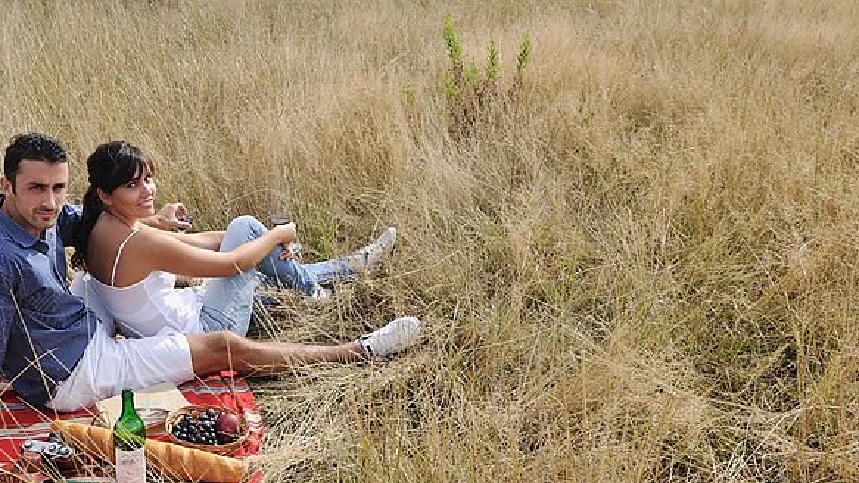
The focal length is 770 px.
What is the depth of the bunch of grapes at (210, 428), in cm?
268.2
